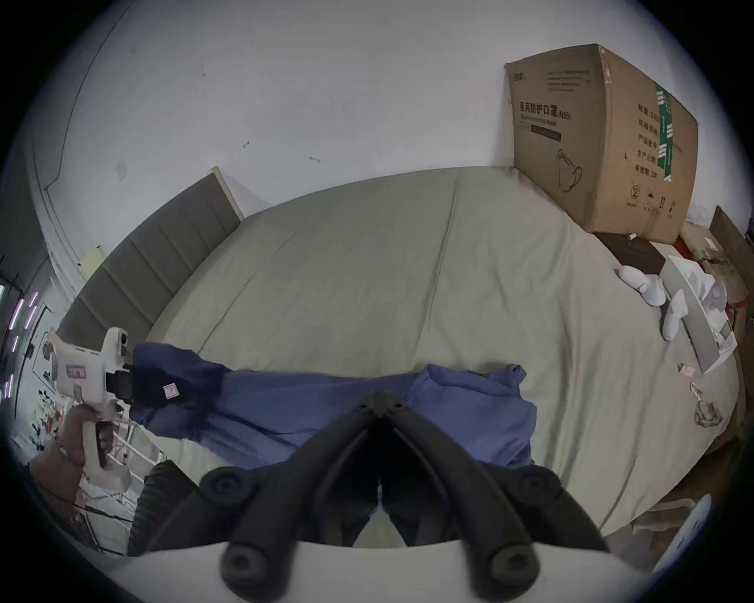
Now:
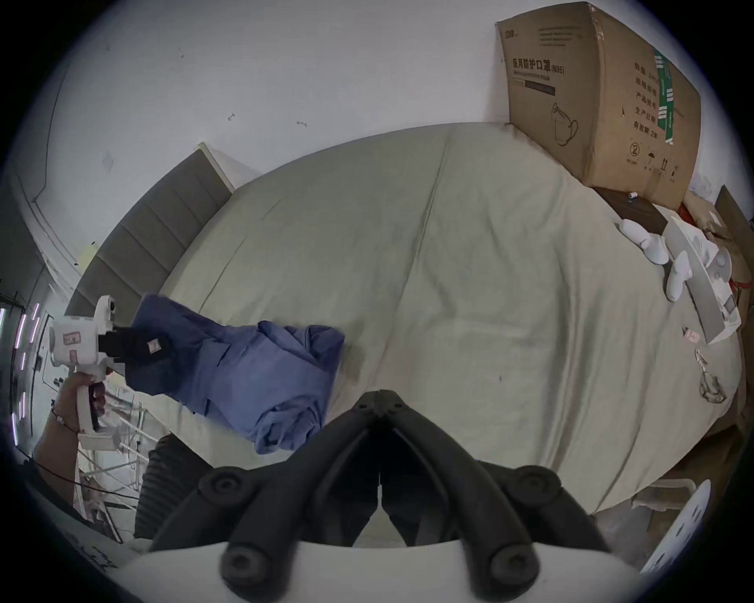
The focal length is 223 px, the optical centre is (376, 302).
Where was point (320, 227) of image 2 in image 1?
[332, 272]
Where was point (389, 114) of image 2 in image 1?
[399, 156]
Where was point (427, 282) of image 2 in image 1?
[438, 337]
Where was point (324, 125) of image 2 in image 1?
[336, 163]
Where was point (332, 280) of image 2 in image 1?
[345, 329]
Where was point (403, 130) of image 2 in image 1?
[412, 173]
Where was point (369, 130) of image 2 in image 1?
[379, 171]
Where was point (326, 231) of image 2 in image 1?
[338, 277]
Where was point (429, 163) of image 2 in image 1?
[439, 211]
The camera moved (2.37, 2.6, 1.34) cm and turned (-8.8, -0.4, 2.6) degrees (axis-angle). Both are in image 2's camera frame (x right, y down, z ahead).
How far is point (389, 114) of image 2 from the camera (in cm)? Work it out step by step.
Same point in image 1: (399, 156)
Lens distortion: too large to triangulate
Depth ≈ 73.7 cm
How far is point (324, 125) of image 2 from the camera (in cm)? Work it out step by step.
Same point in image 1: (336, 163)
Lens distortion: too large to triangulate
Depth ≈ 79.2 cm
